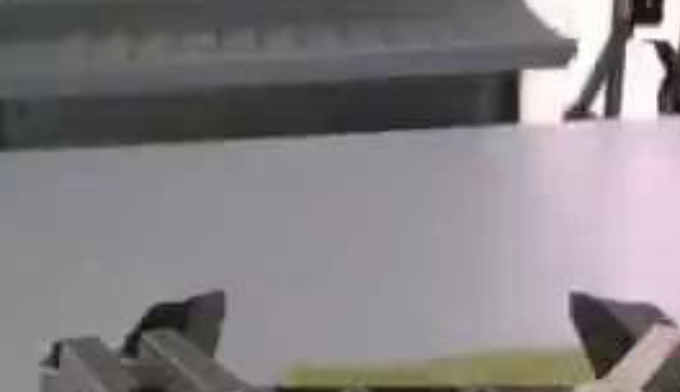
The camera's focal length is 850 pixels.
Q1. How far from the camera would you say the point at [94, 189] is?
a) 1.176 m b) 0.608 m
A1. b

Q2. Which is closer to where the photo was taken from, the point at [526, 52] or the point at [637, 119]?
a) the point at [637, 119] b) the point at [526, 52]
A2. a

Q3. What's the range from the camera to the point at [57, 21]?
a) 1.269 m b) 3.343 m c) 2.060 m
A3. a

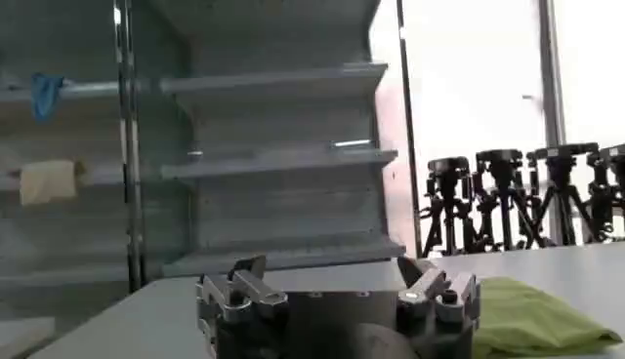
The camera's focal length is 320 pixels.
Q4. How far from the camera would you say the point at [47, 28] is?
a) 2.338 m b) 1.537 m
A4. b

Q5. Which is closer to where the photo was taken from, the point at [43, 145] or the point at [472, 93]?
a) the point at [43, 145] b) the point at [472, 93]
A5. a

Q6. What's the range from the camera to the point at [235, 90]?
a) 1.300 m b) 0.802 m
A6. a

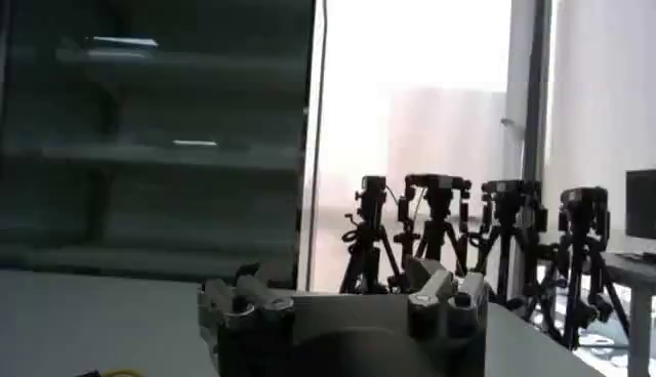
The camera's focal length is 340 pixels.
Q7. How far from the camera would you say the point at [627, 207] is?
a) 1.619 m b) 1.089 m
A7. a

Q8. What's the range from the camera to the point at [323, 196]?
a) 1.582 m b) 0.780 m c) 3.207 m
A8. a

